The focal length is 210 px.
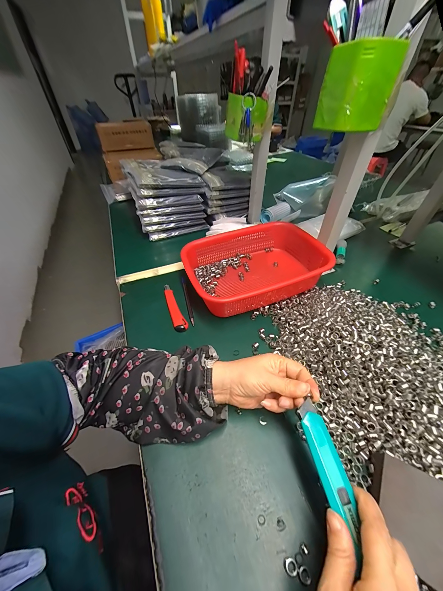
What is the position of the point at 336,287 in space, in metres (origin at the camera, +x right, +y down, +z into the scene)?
(0.253, -0.017, 0.472)

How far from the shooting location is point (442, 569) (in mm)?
179

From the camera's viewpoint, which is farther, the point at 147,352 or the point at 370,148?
the point at 370,148

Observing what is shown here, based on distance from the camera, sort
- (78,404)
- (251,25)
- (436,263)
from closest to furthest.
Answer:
(78,404) < (436,263) < (251,25)

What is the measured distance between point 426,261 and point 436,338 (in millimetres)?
319

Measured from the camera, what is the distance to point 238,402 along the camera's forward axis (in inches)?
10.37

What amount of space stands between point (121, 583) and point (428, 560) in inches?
14.24

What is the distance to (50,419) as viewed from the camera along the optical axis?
0.208 meters

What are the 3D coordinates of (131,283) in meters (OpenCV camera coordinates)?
(-0.210, -0.027, 0.502)

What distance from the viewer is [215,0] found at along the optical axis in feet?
2.064

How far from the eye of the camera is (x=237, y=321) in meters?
0.418

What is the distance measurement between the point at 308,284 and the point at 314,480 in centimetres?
32.3

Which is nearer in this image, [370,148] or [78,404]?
[78,404]

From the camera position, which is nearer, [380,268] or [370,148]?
[370,148]

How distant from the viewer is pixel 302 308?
1.320 ft

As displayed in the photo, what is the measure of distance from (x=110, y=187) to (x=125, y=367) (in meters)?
1.023

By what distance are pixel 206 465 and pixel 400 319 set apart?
1.369ft

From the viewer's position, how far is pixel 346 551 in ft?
0.552

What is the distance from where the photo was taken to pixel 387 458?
0.230 metres

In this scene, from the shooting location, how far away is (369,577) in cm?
14.9

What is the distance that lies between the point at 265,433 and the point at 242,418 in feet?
0.109

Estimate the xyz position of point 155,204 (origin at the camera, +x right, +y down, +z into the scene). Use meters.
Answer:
(-0.187, -0.256, 0.606)

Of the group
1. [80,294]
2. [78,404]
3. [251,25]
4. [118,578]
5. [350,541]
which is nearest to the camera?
[350,541]
